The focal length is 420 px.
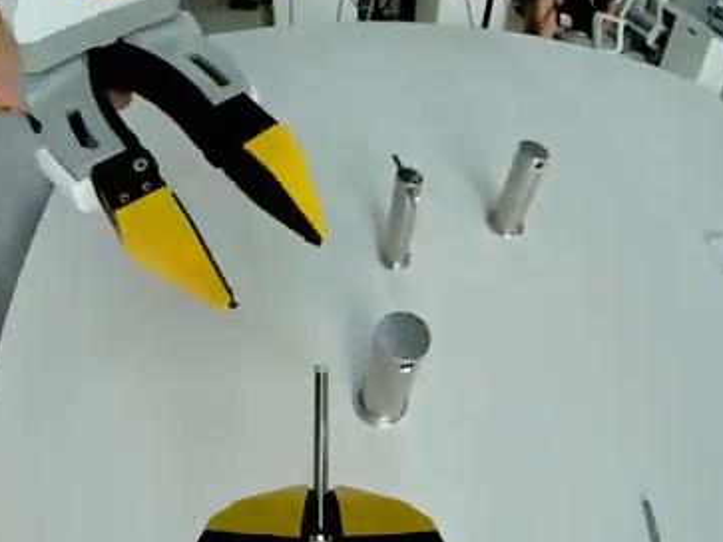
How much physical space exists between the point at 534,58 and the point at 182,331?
55.3cm

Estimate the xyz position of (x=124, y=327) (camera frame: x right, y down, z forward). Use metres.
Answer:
(-0.128, 0.030, 0.203)

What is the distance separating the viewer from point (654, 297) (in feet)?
0.81

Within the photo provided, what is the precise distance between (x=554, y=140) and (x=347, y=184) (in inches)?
8.40

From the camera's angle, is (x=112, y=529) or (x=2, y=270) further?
(x=2, y=270)

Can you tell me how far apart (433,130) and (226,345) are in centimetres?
24.5

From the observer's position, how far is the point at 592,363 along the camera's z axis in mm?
212

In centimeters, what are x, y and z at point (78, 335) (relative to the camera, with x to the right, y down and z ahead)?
(-15.7, 3.5, 19.6)

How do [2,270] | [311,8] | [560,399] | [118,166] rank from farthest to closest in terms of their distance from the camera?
[311,8] > [2,270] > [560,399] > [118,166]

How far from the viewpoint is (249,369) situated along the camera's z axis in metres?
0.20

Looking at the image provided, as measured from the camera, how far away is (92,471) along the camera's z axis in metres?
0.15

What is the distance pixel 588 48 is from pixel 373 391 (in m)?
0.73

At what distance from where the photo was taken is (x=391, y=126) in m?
0.34

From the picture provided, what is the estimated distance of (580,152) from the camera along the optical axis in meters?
0.35

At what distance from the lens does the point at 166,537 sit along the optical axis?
0.14 m

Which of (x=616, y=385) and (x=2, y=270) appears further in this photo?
(x=2, y=270)

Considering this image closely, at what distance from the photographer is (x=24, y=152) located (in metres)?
0.27

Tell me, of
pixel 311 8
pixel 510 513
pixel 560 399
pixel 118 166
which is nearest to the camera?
pixel 118 166

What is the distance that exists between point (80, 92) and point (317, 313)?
0.16 metres

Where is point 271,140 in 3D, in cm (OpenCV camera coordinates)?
(-3.3, -5.0, 15.3)

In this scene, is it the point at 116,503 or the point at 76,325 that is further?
the point at 76,325

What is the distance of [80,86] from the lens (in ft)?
0.42

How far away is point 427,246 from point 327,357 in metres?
0.10
